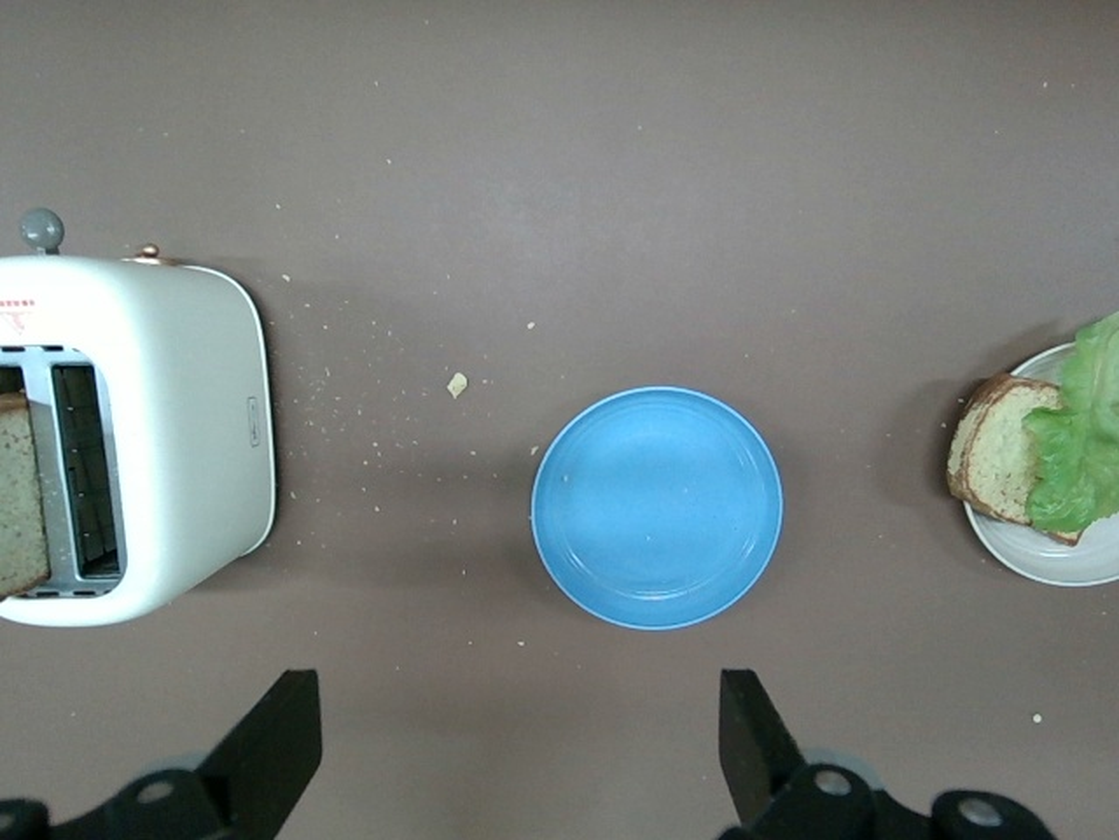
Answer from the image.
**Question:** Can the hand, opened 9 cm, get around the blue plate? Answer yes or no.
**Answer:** No.

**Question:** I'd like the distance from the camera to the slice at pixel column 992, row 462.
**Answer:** 51.0 cm.

